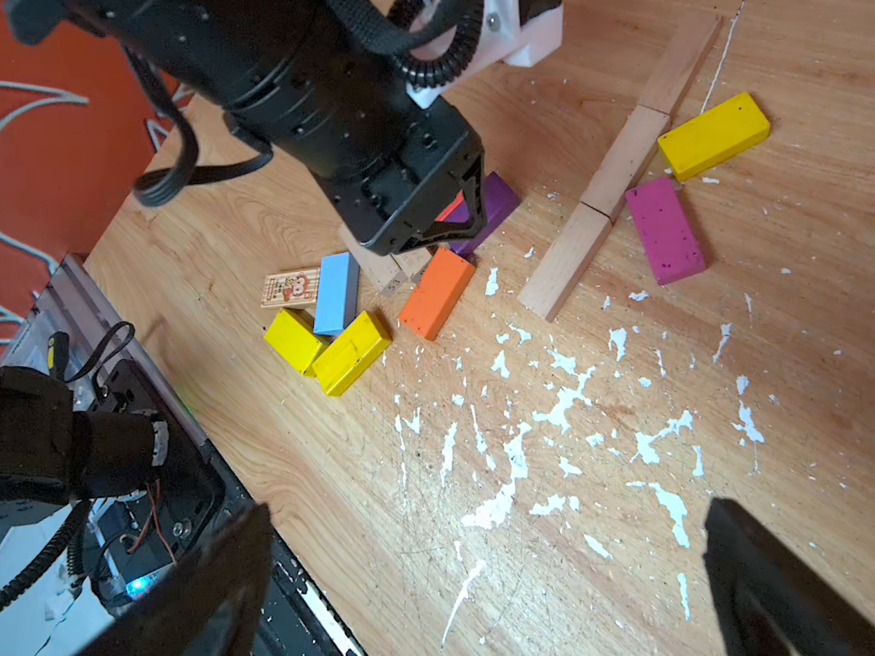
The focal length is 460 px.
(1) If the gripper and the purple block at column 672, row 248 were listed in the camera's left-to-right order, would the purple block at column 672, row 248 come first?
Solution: No
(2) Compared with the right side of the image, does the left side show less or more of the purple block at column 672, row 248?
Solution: Less
